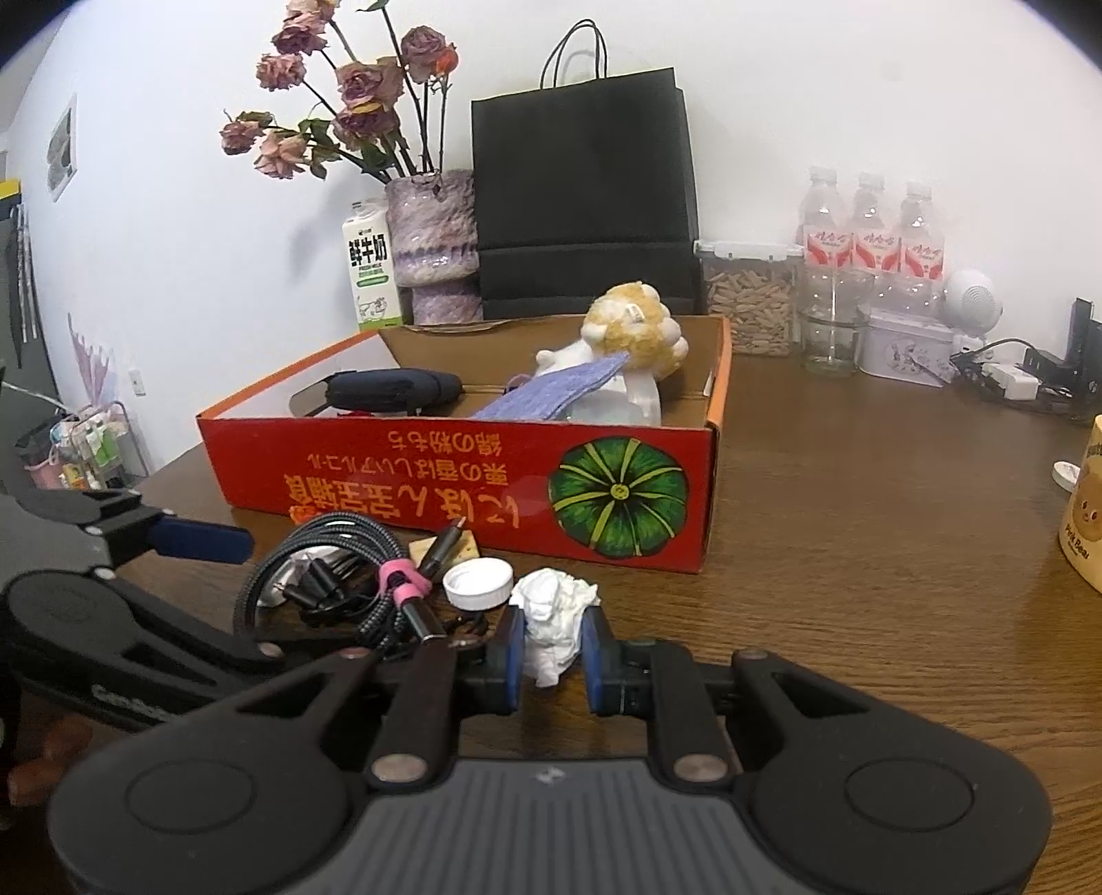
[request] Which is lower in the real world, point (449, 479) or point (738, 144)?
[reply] point (449, 479)
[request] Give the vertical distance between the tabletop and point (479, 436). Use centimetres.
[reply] 6.5
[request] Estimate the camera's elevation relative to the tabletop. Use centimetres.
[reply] 15.0
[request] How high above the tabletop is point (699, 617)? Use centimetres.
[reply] 0.0
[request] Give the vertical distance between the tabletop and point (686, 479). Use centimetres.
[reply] 5.1
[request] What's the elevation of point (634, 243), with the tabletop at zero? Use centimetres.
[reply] 12.3
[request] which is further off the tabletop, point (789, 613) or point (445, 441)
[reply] point (445, 441)
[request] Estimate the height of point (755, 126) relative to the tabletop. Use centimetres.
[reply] 27.8
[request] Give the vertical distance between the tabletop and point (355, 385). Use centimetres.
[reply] 5.8
